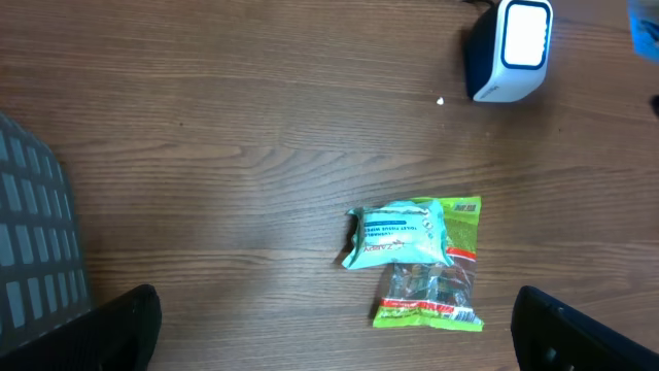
the green packet @ 438,294 along-axis offset from fingertips ... 9.4 inches
forward gap from the gripper tips along the gripper's axis to the teal packet @ 396,236 ... 9.9 inches
sideways alignment to the green packet @ 438,294 ... Right 5.1 inches
